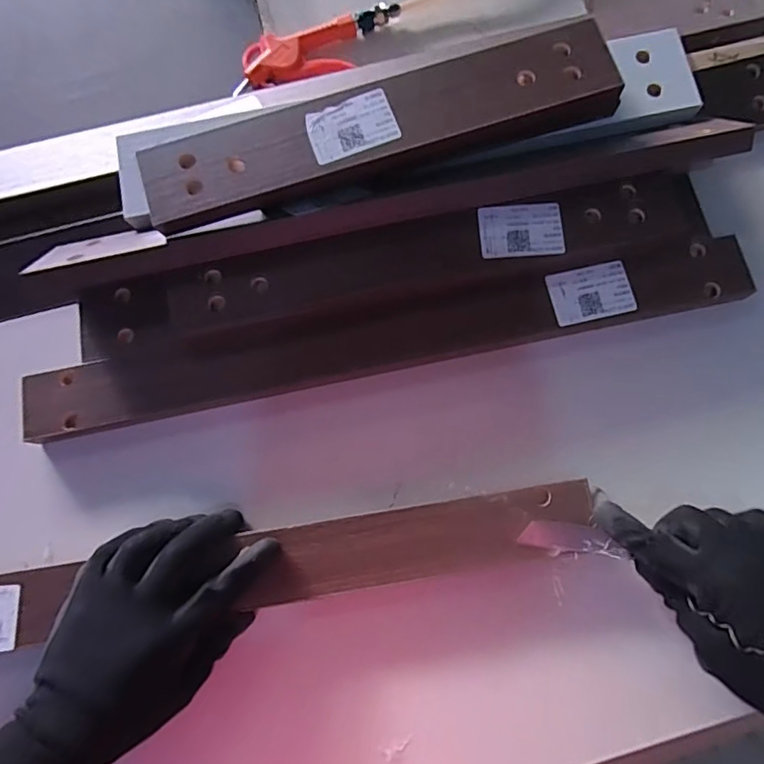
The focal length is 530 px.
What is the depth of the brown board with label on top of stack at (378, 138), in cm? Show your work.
Edge pixels: (143, 187), (613, 62)
Real size ≈ 33.3 cm
Size in the image = √((613 − 143)² + (187 − 62)²) = 486 px
Depth = focal length × real size ÷ size in the image = 530 × 33.3 ÷ 486 = 36.3 cm
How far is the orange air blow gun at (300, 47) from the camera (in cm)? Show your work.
Edge pixels: (242, 56), (400, 13)
Real size ≈ 19.2 cm
Size in the image = √((400 − 242)² + (56 − 13)²) = 164 px
Depth = focal length × real size ÷ size in the image = 530 × 19.2 ÷ 164 = 62.0 cm
